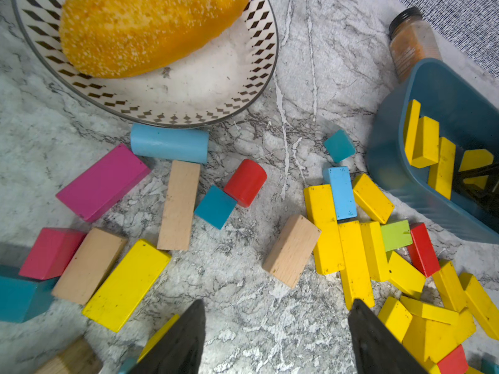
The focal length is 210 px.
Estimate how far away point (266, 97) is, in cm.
24.2
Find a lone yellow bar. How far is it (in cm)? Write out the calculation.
Position in the image: (126, 284)
Opposite edges: (111, 273), (143, 297)
Size in the image = √((143 − 111)² + (297 − 273)²) = 40 px
Real size ≈ 3.0 cm
Depth = focal length × real size / size in the image = 210 × 3.0 / 40 = 15.8 cm
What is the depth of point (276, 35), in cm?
21.2
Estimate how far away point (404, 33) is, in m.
0.296
